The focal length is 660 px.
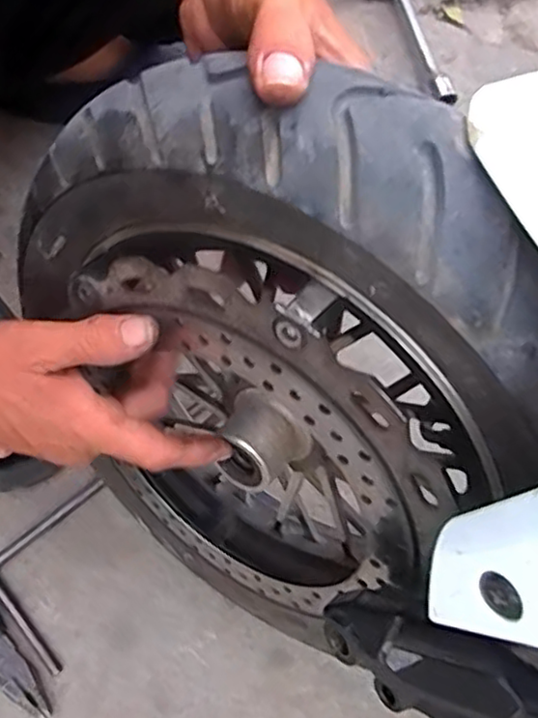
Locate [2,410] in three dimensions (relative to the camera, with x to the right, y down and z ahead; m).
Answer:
(-0.128, 0.024, 0.309)

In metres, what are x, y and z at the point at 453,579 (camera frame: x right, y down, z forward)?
(0.063, 0.076, 0.233)

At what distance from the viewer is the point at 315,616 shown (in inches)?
15.49

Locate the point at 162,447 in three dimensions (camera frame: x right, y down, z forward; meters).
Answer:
(-0.054, 0.045, 0.330)

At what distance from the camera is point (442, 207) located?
0.235m

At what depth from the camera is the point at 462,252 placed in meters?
0.234

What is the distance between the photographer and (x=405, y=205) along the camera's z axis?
23.6cm

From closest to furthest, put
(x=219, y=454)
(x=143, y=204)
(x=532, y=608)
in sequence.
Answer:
(x=532, y=608)
(x=143, y=204)
(x=219, y=454)

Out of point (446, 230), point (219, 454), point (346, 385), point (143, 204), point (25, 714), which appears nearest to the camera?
point (446, 230)

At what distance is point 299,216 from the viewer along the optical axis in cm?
24.9

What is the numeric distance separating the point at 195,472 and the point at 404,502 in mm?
219

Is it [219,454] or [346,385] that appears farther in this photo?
[219,454]

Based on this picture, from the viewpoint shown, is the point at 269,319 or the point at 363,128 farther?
the point at 269,319

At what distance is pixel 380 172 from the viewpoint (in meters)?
0.238

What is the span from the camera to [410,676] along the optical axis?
26.7 centimetres

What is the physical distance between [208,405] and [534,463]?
0.213 m

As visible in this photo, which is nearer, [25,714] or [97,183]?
[97,183]

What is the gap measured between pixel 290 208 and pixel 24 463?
0.375 m

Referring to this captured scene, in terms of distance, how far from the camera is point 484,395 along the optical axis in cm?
25.2

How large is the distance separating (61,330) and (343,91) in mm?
164

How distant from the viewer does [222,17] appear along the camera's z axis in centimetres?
29.7

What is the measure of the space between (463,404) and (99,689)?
0.389 meters

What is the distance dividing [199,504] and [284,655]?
5.99 inches
